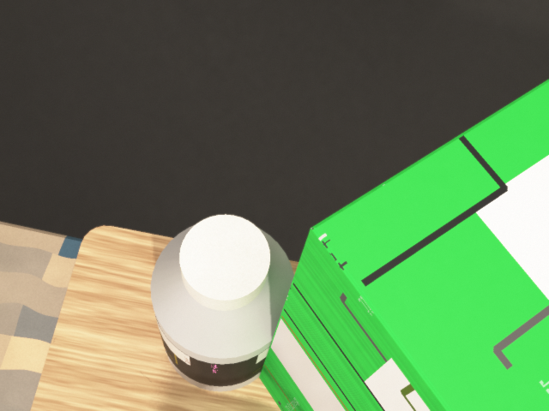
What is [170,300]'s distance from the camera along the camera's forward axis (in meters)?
0.255

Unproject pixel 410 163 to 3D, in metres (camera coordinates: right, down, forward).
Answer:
(0.216, -0.066, 1.145)

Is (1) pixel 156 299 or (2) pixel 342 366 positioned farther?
(1) pixel 156 299

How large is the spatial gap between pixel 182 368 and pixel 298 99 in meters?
0.906

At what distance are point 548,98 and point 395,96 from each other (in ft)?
3.403

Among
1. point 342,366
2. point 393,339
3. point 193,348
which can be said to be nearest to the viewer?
point 393,339

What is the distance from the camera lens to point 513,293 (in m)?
0.155

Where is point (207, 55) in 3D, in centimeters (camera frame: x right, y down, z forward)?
(-11.2, -25.0, 119.5)

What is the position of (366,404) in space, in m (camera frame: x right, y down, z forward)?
(0.025, 0.054, 0.195)

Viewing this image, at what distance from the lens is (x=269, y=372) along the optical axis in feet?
0.985

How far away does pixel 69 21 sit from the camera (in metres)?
1.199

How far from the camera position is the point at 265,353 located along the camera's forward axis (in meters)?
0.279

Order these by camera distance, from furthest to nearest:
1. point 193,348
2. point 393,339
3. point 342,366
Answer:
point 193,348 > point 342,366 > point 393,339

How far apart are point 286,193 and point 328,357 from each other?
2.968ft

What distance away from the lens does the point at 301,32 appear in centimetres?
122.8

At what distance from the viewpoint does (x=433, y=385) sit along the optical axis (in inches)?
5.75

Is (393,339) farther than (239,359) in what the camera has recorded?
No

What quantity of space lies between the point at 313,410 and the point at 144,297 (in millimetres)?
115

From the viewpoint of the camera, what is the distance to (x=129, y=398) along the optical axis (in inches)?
12.76

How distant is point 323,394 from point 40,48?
3.510 ft

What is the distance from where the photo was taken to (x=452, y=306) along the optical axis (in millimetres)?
153

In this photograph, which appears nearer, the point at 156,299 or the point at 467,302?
the point at 467,302

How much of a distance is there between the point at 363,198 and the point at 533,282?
41 mm
